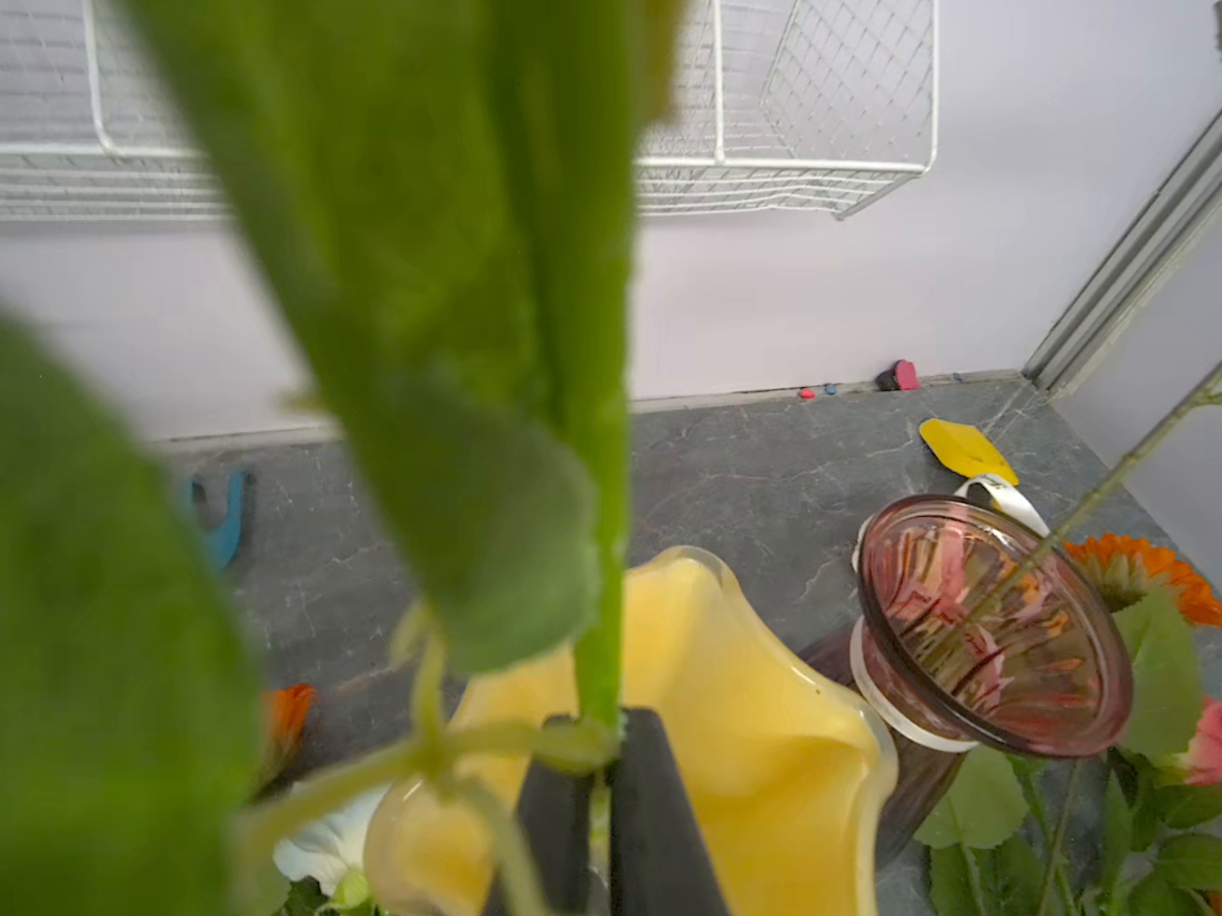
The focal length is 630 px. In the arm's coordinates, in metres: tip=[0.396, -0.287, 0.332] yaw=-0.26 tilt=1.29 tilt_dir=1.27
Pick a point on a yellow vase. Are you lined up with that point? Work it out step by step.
Yellow vase: pixel (784, 749)
Going straight down, the gripper lands at: (584, 744)
Offset right in the picture ≈ 0.080 m
Offset up in the picture ≈ 0.040 m
Picture right, in the arm's axes = (cos(yaw), sin(yaw)) = (cos(-0.26), sin(-0.26)) = (0.966, -0.257)
Picture up, in the arm's axes = (-sin(yaw), cos(yaw)) = (0.257, 0.966)
Move = offset right × picture right + offset up × picture up = 0.080 × (0.966, -0.257) + 0.040 × (0.257, 0.966) = (0.088, 0.018) m
New position = tip + move = (0.396, -0.287) + (0.088, 0.018) = (0.484, -0.269) m
Distance to move = √(0.088² + 0.018²) = 0.090 m
Lined up (within 0.02 m)? 0.090 ≥ 0.02, so no
